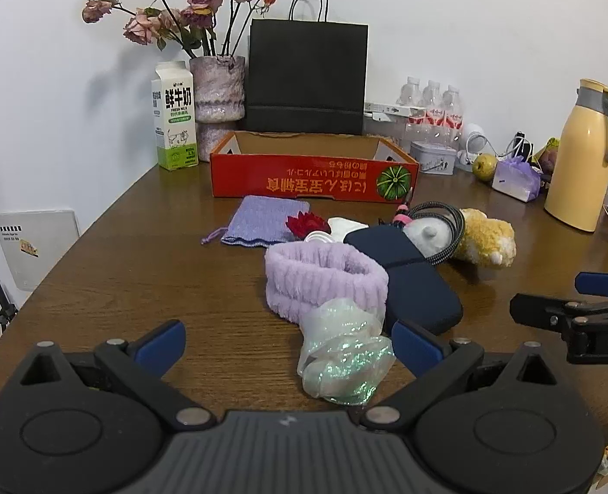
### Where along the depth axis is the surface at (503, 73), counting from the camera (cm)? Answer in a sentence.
The depth of the surface at (503, 73) is 73.0 cm.

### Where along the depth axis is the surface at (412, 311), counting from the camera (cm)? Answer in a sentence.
The depth of the surface at (412, 311) is 24.8 cm.

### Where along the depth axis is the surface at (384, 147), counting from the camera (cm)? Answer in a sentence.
The depth of the surface at (384, 147) is 65.2 cm.

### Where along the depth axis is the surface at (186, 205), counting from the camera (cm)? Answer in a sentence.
The depth of the surface at (186, 205) is 47.2 cm.

